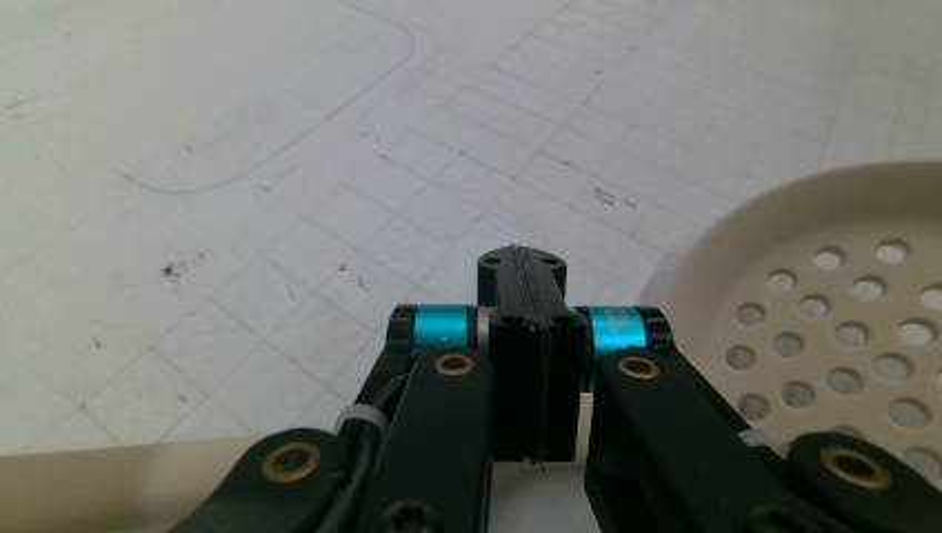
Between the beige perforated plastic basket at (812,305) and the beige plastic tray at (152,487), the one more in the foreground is the beige plastic tray.
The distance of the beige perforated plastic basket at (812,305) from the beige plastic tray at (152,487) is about 17 cm.
